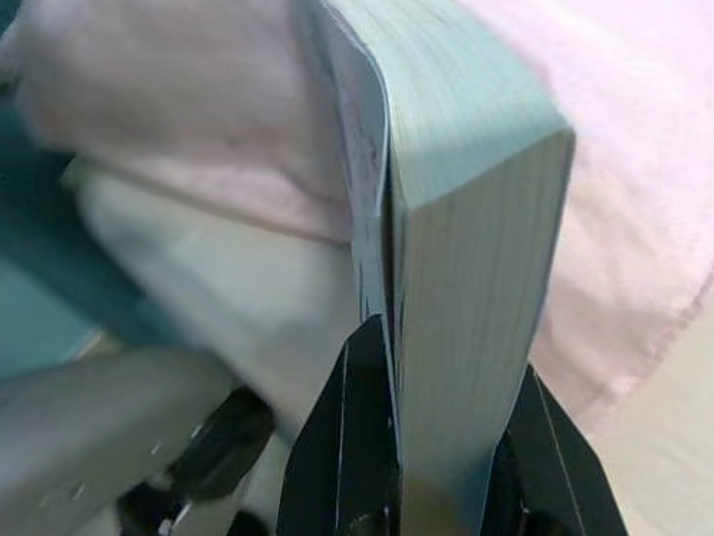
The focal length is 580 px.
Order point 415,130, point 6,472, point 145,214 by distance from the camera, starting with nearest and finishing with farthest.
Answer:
1. point 415,130
2. point 6,472
3. point 145,214

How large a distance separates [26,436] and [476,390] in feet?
0.892

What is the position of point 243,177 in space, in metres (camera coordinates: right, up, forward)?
(-0.055, 0.043, 0.282)

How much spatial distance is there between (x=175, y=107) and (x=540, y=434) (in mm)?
243

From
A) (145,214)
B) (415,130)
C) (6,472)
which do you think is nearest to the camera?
(415,130)

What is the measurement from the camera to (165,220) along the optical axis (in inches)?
13.47

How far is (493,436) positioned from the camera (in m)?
0.070

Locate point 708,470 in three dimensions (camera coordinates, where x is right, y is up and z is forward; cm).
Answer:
(13.0, -7.5, 21.4)

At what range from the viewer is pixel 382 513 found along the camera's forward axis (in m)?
0.062

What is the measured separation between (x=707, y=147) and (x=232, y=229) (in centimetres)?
22.3

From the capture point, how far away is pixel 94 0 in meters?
0.239

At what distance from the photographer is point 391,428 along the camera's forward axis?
69 millimetres

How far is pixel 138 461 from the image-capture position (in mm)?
335

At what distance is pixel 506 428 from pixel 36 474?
270mm

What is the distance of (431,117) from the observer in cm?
6.2

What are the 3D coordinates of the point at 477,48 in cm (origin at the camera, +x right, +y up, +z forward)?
(1.5, 2.7, 7.2)

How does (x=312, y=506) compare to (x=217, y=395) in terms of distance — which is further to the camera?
(x=217, y=395)

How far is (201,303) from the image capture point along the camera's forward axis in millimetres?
348

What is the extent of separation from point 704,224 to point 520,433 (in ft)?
0.475

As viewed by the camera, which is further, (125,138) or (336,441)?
(125,138)

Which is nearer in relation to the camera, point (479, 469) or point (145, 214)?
point (479, 469)

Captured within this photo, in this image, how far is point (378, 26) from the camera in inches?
3.13

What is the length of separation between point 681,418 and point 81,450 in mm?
274
